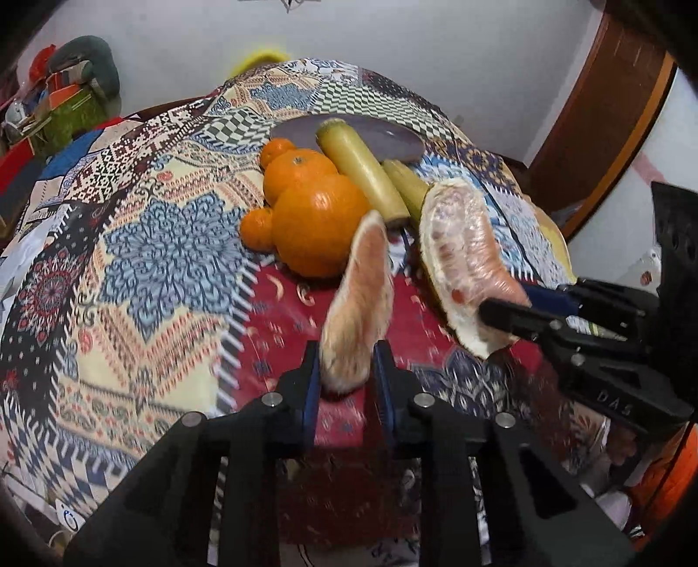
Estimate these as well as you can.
Point (496, 292) appears at a camera distance of 14.7 cm.
Point (228, 81) appears at a camera distance of 54.1 cm.
Point (334, 350) appears at a camera distance of 11.1 cm.
